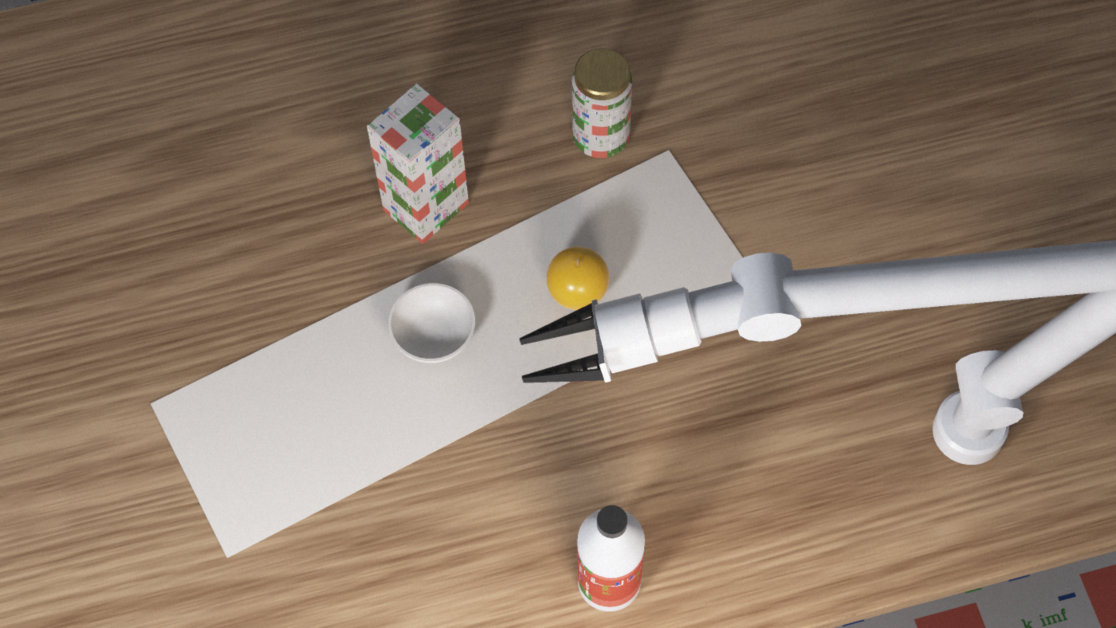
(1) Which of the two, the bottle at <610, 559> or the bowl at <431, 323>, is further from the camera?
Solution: Between the bottle at <610, 559> and the bowl at <431, 323>, the greater distance from the camera belongs to the bowl.
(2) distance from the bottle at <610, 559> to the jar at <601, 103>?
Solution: The segment joining the bottle at <610, 559> and the jar at <601, 103> has a length of 1.8 ft.
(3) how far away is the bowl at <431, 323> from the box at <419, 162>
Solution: The segment joining the box at <419, 162> and the bowl at <431, 323> has a length of 0.7 ft.
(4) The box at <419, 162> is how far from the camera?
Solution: From the viewpoint of this photo, the box at <419, 162> is 6.4 ft away.
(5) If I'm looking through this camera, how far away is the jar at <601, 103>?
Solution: In camera coordinates, the jar at <601, 103> has a depth of 6.7 ft.
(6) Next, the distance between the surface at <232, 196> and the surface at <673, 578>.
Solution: A straight line from the surface at <232, 196> to the surface at <673, 578> would be 2.3 ft long.
